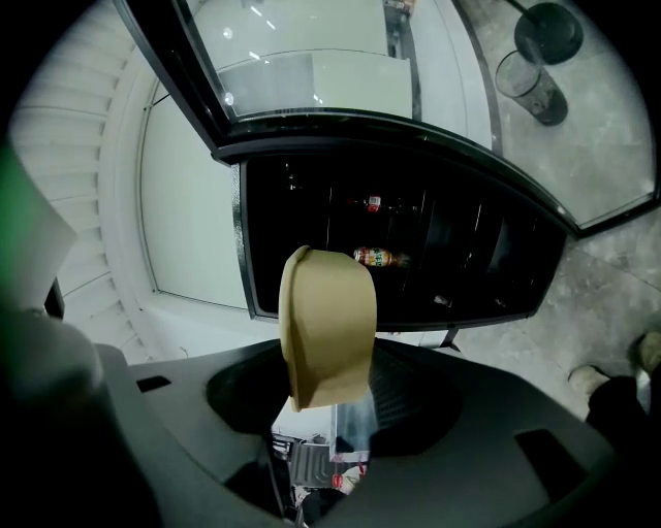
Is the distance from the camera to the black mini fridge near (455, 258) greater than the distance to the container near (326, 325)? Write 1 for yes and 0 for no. 1
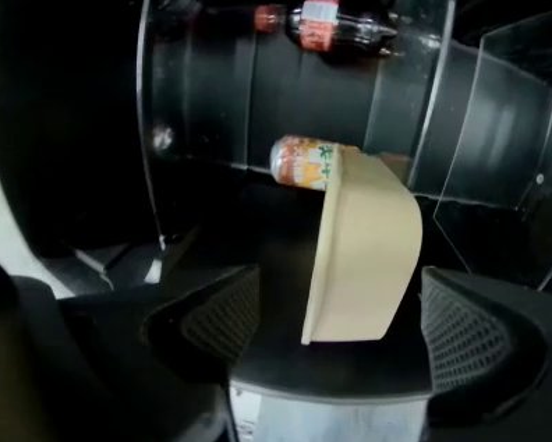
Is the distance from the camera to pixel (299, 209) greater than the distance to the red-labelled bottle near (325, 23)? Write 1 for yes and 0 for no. 1
